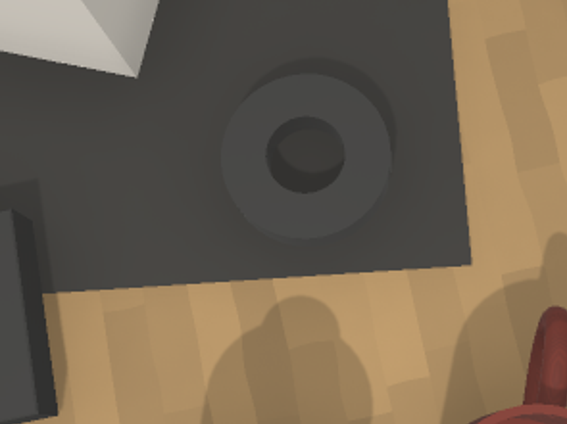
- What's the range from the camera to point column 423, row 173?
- Around 45.8 cm.
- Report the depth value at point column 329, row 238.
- Around 44.6 cm.
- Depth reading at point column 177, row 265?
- Around 46.1 cm.
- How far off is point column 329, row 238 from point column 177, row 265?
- Around 6.4 cm.
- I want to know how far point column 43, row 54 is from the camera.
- Around 47.8 cm.
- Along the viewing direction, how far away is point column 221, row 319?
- Around 45.7 cm.
